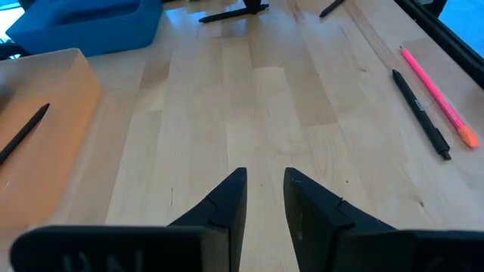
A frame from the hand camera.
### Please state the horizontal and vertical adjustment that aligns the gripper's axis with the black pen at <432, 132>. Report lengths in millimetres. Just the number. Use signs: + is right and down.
[202, 31]

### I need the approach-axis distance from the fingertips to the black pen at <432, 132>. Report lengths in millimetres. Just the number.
163

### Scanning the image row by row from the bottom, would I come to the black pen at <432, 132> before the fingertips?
no

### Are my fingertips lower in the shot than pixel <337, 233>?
no

